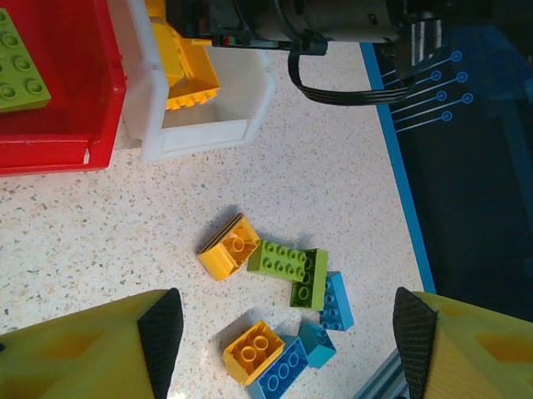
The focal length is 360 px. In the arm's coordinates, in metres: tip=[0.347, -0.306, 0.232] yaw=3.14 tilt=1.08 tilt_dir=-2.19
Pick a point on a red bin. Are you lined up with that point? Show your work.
Red bin: at (72, 142)
Going straight down, the gripper lands at: (49, 302)
Gap right in the picture ≈ -0.018 m (measured parallel to the ground, though from here the point appears right of the landing spot)
Gap up in the picture ≈ 0.097 m
Picture right, in the arm's axes = (cos(yaw), sin(yaw)) = (cos(3.14), sin(3.14)) = (-1.000, 0.002)
Picture up, in the arm's axes = (-sin(yaw), cos(yaw)) = (-0.002, -1.000)
Move = gap right × picture right + gap up × picture up = -0.018 × (-1.000, 0.002) + 0.097 × (-0.002, -1.000) = (0.018, -0.097) m
Target = tip + move = (0.347, -0.306) + (0.018, -0.097) = (0.365, -0.403) m
Distance to move = √(0.018² + (-0.097)²) = 0.099 m
Lined up (within 0.02 m)? 0.099 ≥ 0.02, so no
